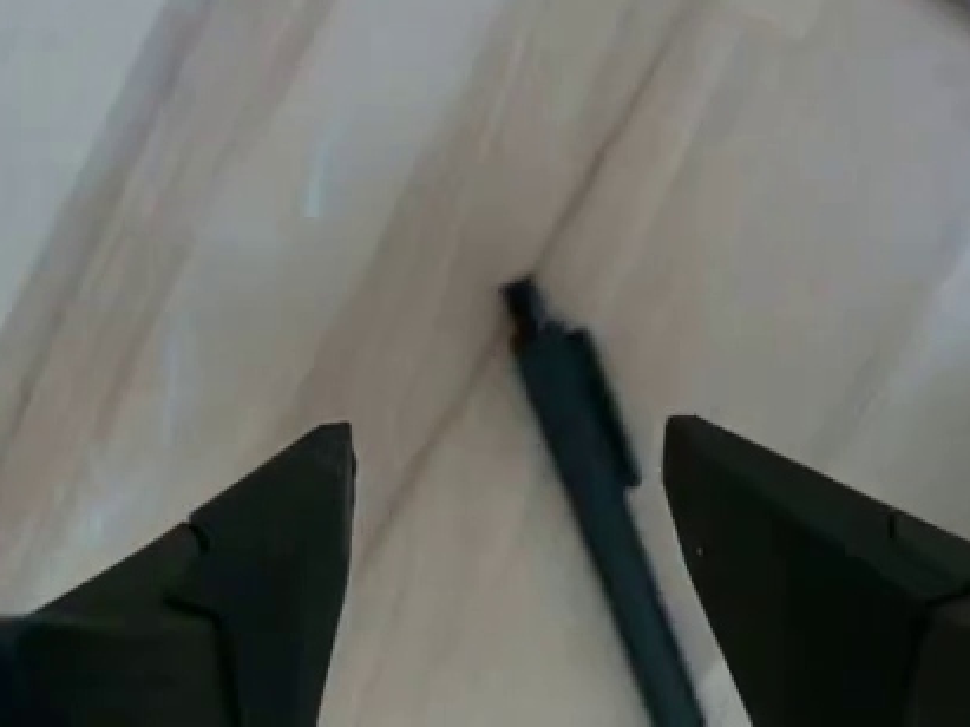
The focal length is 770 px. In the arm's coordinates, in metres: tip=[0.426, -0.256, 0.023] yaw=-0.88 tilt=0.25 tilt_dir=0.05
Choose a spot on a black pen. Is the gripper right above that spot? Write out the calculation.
Black pen: at (588, 477)
Where the gripper would land: (472, 401)
Gap right in the picture: about 0.021 m
Gap up in the picture: about -0.014 m
Picture right, in the arm's axes = (cos(yaw), sin(yaw)) = (cos(-0.88), sin(-0.88)) = (0.637, -0.771)
Picture up, in the arm's axes = (-sin(yaw), cos(yaw)) = (0.771, 0.637)
Move = gap right * picture right + gap up * picture up = 0.021 * (0.637, -0.771) + (-0.014) * (0.771, 0.637) = (0.003, -0.025) m
Target = tip + move = (0.426, -0.256) + (0.003, -0.025) = (0.429, -0.281) m
Distance to move = sqrt(0.003^2 + (-0.025)^2) = 0.025 m
Lined up (within 0.02 m)? 0.025 >= 0.02, so no
